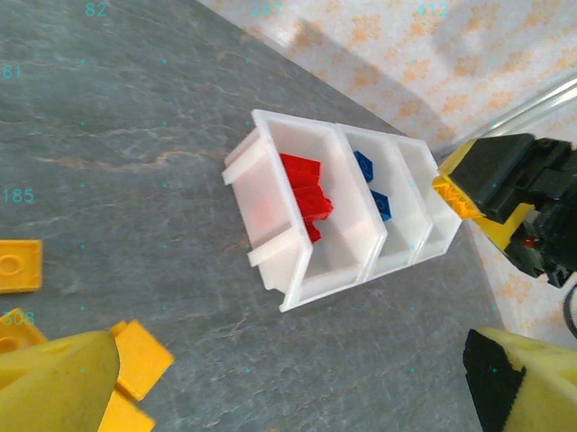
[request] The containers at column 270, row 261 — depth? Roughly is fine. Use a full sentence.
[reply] Along the camera's viewing axis, the containers at column 270, row 261 is 33 centimetres out.
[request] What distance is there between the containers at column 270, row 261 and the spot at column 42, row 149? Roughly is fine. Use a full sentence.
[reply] Between the containers at column 270, row 261 and the spot at column 42, row 149, the distance is 21 centimetres.
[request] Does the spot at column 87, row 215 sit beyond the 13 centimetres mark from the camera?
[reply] yes
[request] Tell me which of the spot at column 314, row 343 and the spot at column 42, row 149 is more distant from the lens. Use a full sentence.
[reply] Of the pair the spot at column 314, row 343 and the spot at column 42, row 149, the one farther out is the spot at column 314, row 343.
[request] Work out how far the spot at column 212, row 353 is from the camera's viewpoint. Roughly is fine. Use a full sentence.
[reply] The distance between the lens and the spot at column 212, row 353 is 29 centimetres.
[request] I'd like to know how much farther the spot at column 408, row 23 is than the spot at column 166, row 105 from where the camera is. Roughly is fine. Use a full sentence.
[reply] From the camera, the spot at column 408, row 23 is more distant than the spot at column 166, row 105 by 20 centimetres.
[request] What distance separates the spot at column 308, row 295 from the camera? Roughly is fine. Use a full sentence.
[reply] Relative to the camera, the spot at column 308, row 295 sits at a depth of 33 centimetres.
